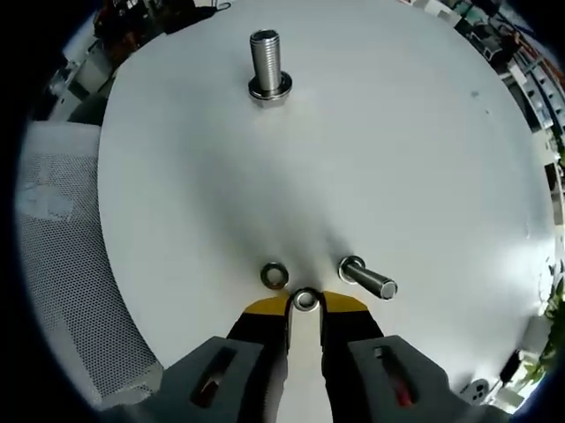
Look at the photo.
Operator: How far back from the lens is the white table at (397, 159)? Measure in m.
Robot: 0.133 m
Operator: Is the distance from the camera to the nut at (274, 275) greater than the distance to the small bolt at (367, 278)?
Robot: yes
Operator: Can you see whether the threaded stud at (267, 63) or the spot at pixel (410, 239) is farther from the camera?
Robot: the spot at pixel (410, 239)
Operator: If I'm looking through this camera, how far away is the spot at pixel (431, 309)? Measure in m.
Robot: 0.119 m
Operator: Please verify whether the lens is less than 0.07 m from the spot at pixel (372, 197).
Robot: no
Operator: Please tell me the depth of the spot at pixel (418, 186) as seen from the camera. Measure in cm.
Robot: 13.1 cm
